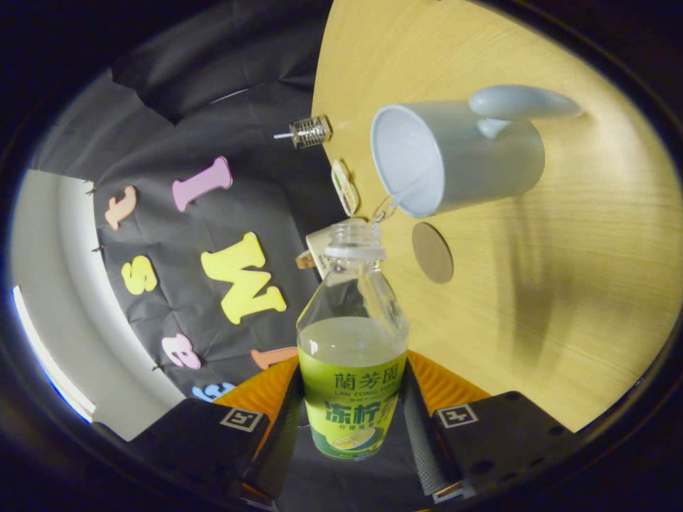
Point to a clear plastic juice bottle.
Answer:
[352, 355]

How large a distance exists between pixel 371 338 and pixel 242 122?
100.0 centimetres

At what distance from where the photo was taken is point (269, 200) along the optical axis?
79.4 cm

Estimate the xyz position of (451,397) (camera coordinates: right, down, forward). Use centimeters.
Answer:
(4.7, 7.2, 7.3)

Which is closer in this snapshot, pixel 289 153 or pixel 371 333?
pixel 371 333

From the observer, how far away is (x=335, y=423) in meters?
0.095

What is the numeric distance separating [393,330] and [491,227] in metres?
0.186

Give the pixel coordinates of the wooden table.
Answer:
(566, 284)

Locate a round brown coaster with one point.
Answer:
(432,252)

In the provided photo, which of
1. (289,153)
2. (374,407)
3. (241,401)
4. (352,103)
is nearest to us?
(241,401)

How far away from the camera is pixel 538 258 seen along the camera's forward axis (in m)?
0.150

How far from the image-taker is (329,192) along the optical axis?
80.2 cm

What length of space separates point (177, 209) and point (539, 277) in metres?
1.114

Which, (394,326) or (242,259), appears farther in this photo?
(242,259)

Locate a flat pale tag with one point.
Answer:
(344,187)

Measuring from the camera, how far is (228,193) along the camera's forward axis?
2.551 feet

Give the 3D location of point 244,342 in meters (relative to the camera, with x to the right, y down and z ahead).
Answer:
(-0.444, 0.442, 0.899)

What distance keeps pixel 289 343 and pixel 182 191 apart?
2.904 ft

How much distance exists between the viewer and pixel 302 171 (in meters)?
0.780

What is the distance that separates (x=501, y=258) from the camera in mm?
203

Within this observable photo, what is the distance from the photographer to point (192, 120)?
2.188 ft

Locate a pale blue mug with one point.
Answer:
(453, 160)
